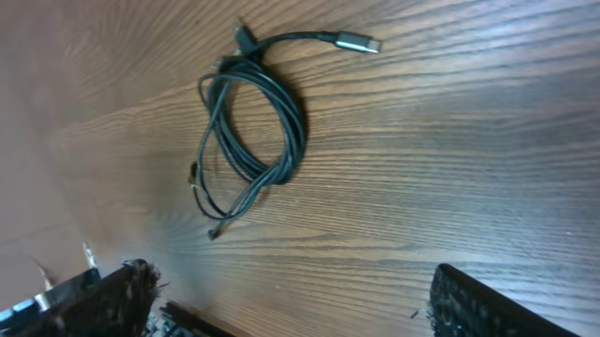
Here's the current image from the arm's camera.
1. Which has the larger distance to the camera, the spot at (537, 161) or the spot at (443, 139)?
The spot at (443, 139)
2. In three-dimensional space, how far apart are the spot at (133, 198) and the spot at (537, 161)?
564 mm
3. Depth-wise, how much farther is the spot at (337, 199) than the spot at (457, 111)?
77 mm
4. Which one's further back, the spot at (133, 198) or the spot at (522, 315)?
The spot at (133, 198)
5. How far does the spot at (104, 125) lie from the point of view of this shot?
513 mm
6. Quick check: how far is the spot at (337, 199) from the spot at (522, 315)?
199 mm
